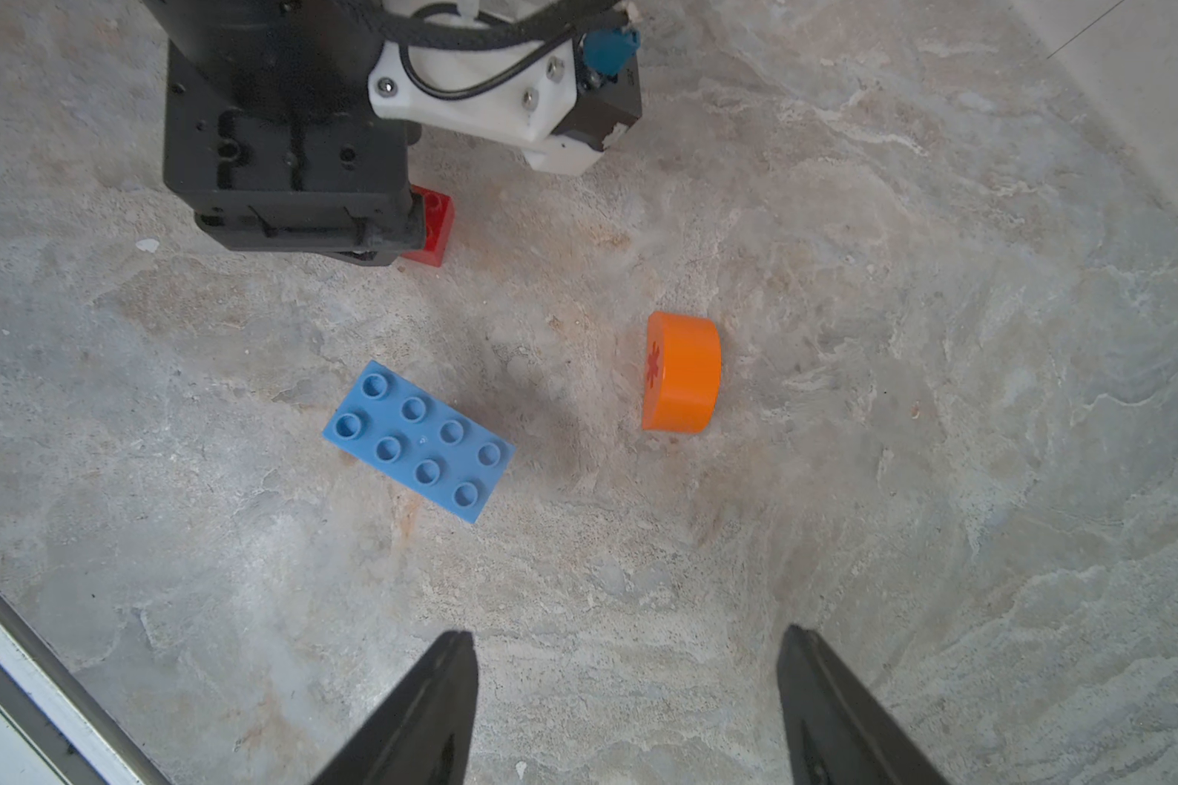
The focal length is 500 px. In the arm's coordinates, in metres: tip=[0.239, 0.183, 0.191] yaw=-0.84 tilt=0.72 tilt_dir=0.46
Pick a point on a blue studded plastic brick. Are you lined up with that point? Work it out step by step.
Blue studded plastic brick: pixel (392, 424)
Going straight down, the gripper lands at: (550, 548)
Error right in the picture ≈ -0.069 m
Error up in the picture ≈ 0.051 m
Picture right, in the arm's axes = (cos(yaw), sin(yaw)) = (cos(-0.84), sin(-0.84)) = (0.667, -0.745)
Picture up, in the arm's axes = (-sin(yaw), cos(yaw)) = (0.745, 0.667)
Move = error right · picture right + error up · picture up = -0.069 · (0.667, -0.745) + 0.051 · (0.745, 0.667) = (-0.008, 0.085) m
Target = tip + move = (0.239, 0.183) + (-0.008, 0.085) = (0.231, 0.268) m
Length of the move = √((-0.008)² + 0.085²) = 0.085 m
Lined up (within 0.02 m)? 0.085 ≥ 0.02, so no
